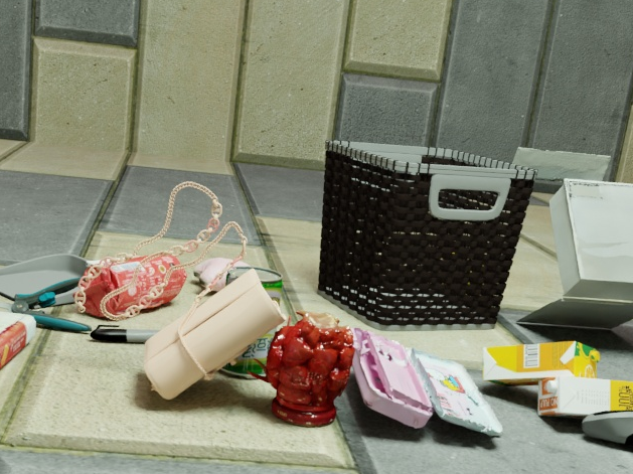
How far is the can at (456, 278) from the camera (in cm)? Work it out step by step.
Opposite edges: (420, 278), (482, 278)
Physical size ≈ 10.9 cm
Size in the image = 482 - 420 = 62 px
Focal length ≈ 920 px
Depth = focal length × physical size / size in the image = 920 × 10.9 / 62 = 161.7 cm
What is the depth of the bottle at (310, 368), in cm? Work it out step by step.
Opposite edges: (310, 311), (310, 427)
Physical size ≈ 12.2 cm
Size in the image = 427 - 311 = 116 px
Depth = focal length × physical size / size in the image = 920 × 12.2 / 116 = 96.8 cm
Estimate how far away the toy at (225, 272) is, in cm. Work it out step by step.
Opposite edges: (208, 291), (246, 263)
Physical size ≈ 7.5 cm
Size in the image = √((246 - 208)² + (291 - 263)²) = 47 px
Depth = focal length × physical size / size in the image = 920 × 7.5 / 47 = 146.8 cm
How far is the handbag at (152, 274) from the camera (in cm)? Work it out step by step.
Opposite edges: (81, 311), (213, 192)
Physical size ≈ 18.9 cm
Size in the image = √((213 - 81)² + (311 - 192)²) = 178 px
Depth = focal length × physical size / size in the image = 920 × 18.9 / 178 = 97.7 cm
